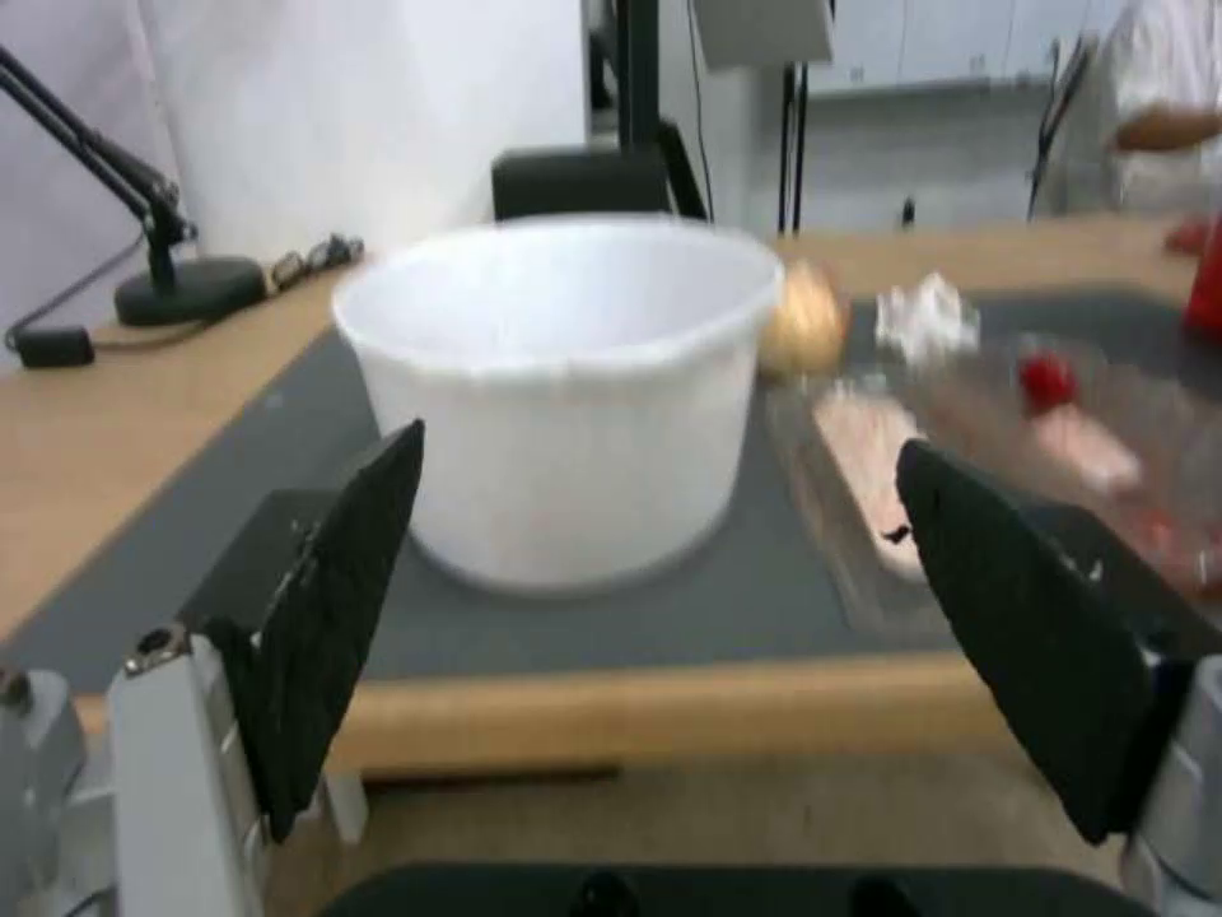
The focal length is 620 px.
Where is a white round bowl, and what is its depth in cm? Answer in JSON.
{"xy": [574, 434], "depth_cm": 23.9}
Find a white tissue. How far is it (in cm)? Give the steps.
Location: (923, 322)
Edges: (917, 286), (934, 357)
Span in the image = √((934 - 917)² + (357 - 286)²) = 73 px
Real span ≈ 5.6 cm
Depth = focal length · real span / span in the image = 620 · 5.6 / 73 = 47.6 cm
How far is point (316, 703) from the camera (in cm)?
8.6
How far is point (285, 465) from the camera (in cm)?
38.2
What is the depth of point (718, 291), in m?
0.35
